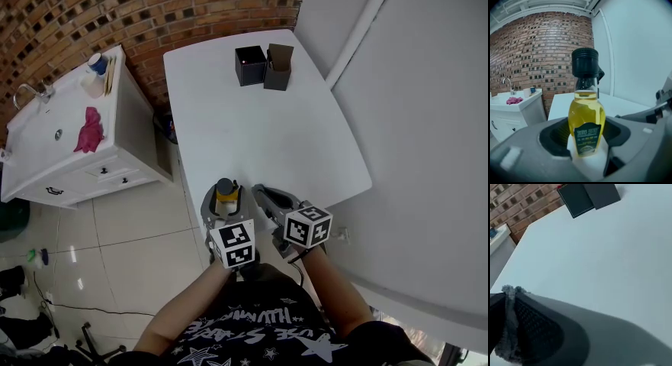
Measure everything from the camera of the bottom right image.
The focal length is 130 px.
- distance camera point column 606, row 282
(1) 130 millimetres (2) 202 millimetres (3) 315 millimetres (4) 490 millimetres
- (2)
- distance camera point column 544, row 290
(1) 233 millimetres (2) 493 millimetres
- (1)
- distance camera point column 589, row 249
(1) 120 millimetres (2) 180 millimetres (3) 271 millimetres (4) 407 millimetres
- (3)
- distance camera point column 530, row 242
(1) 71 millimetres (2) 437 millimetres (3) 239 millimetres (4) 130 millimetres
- (2)
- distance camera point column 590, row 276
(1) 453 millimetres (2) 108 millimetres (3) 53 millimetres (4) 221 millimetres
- (4)
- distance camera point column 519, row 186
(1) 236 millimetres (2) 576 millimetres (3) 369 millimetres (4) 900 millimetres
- (2)
